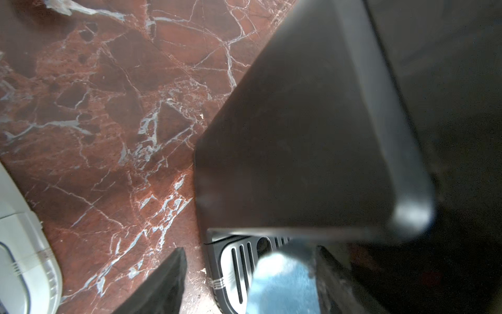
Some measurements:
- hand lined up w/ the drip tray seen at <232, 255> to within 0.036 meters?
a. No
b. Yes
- a.
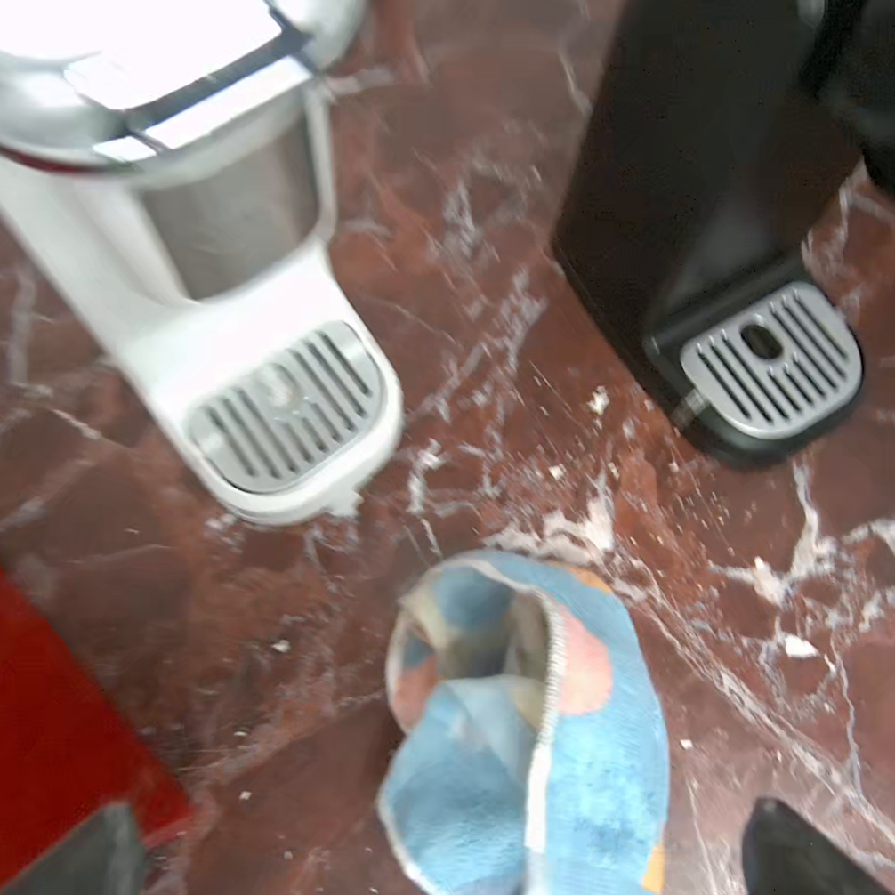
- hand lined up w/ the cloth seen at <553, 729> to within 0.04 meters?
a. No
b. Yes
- a.
